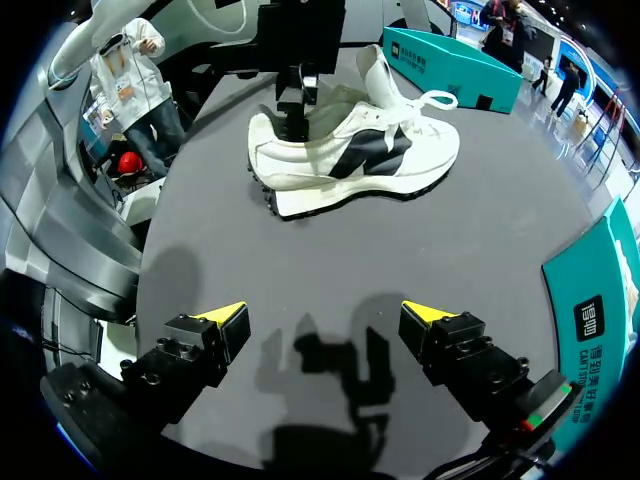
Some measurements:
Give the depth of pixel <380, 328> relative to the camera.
Approximately 0.190m
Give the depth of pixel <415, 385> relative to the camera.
Approximately 0.154m
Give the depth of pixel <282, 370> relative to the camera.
Approximately 0.178m
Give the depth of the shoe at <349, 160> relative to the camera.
Approximately 0.204m
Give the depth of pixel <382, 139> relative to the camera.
Approximately 0.198m
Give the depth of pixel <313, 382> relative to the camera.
Approximately 0.170m
